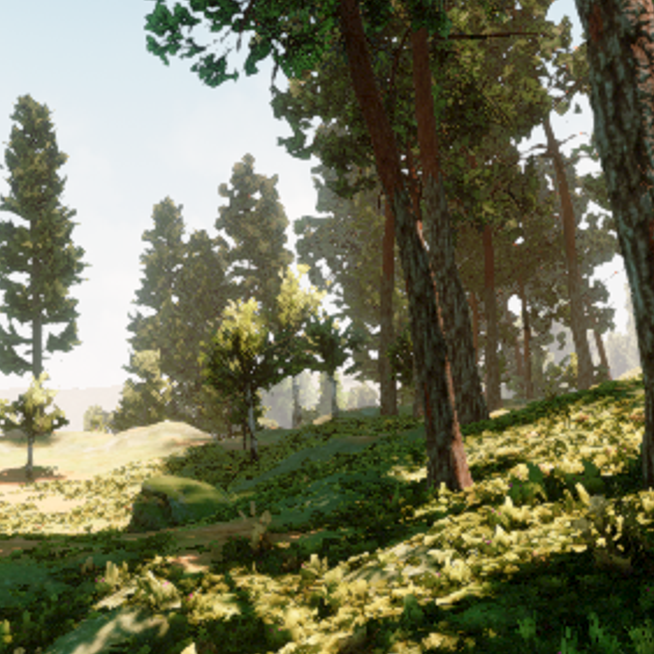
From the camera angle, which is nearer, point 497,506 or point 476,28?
point 497,506

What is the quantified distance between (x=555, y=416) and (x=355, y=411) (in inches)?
1211

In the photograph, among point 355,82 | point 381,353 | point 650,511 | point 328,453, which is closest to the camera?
point 650,511

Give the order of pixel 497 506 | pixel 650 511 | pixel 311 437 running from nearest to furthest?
1. pixel 650 511
2. pixel 497 506
3. pixel 311 437

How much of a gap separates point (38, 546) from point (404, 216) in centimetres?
1061

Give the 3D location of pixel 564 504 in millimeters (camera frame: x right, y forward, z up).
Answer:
(3349, 11069, -2512)

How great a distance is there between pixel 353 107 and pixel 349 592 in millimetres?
26326

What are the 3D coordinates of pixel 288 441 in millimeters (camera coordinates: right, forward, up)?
(-2065, 37473, -5682)

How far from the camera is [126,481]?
32778 millimetres

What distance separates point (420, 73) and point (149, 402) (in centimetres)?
4352

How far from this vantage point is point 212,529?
14.8 meters

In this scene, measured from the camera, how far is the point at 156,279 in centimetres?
7681

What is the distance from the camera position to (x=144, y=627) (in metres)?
10.7

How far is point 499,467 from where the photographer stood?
49.0ft

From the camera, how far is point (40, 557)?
14.7 metres

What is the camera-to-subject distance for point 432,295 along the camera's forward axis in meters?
14.3

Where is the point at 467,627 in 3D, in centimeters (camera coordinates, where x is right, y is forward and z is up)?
(139, 784, -304)

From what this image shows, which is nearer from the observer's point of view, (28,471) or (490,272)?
(28,471)

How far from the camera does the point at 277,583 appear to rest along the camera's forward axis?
459 inches

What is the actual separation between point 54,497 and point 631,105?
27.9 m

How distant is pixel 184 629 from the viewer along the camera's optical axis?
34.4 feet

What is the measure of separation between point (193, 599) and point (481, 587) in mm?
4416

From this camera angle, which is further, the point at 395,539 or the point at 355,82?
the point at 355,82
